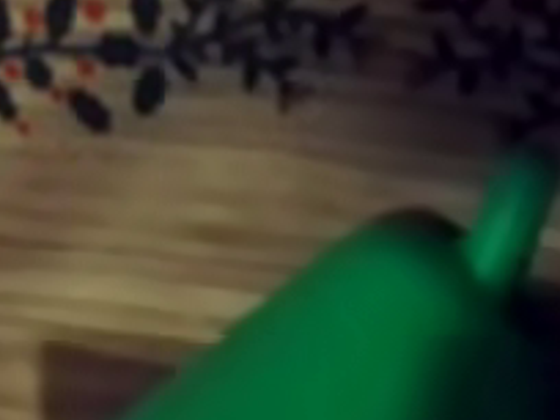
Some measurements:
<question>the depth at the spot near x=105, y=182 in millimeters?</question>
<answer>163 mm from the camera.</answer>
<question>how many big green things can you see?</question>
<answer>there's just one big green thing.</answer>
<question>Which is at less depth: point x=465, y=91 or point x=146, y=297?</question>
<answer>Point x=465, y=91 sits closer.</answer>
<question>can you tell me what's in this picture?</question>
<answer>a blurry close-up of a smooth green object with a narrow green piece beside it, in front of a brown wood-look surface with a leaf and berry design.</answer>
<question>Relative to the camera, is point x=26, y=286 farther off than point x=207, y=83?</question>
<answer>Yes.</answer>
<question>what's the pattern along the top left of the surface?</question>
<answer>dark leafy sprigs with red berries</answer>
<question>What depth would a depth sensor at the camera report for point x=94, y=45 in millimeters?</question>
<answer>153 mm from the camera.</answer>
